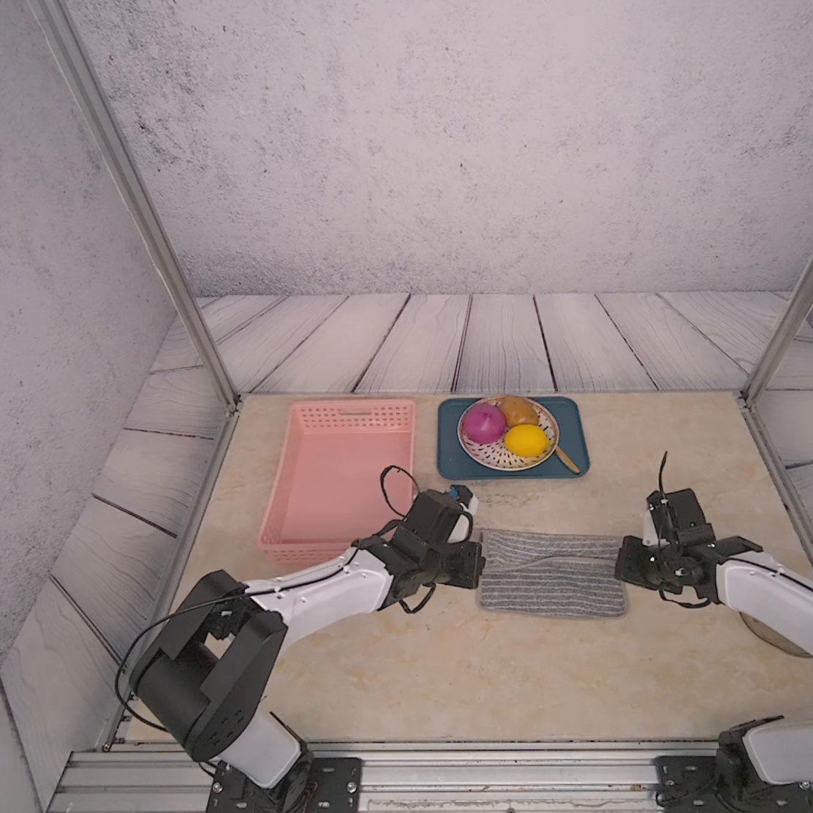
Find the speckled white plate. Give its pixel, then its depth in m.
(509, 433), 1.111 m
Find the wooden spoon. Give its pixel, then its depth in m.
(560, 453), 1.127 m
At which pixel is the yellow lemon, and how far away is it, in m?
(528, 440), 1.095 m
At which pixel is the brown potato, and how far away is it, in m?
(517, 409), 1.144 m
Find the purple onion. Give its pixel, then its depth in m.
(483, 422), 1.095 m
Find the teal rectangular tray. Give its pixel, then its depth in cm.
(569, 412), 118.7 cm
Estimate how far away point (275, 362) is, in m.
1.21
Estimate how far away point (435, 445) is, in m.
1.14
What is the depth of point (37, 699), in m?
0.71
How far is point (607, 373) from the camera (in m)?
1.24
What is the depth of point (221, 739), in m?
0.46
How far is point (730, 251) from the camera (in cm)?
101.1
